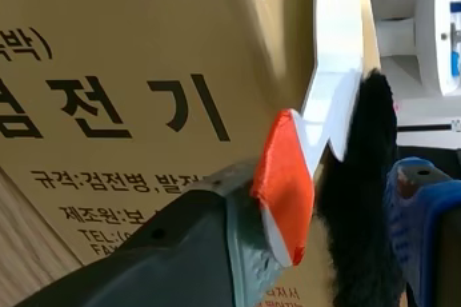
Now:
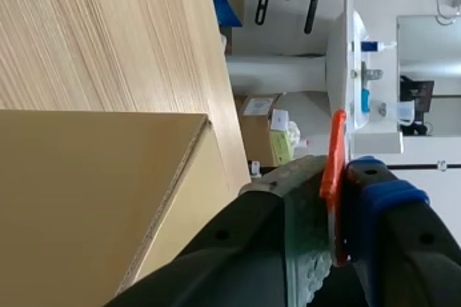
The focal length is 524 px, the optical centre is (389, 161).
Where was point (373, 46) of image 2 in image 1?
out of view
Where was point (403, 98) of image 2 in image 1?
out of view
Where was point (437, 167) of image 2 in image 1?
out of view
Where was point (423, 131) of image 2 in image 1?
out of view
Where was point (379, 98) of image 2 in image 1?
out of view
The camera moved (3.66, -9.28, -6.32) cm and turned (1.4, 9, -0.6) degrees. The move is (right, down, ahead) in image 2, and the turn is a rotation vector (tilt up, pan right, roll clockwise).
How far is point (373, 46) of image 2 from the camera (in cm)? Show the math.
Same point in image 1: out of view, so can't triangulate
Estimated depth ≈ 230.0 cm
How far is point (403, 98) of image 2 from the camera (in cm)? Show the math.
Same point in image 1: out of view, so can't triangulate
Estimated depth ≈ 263.2 cm
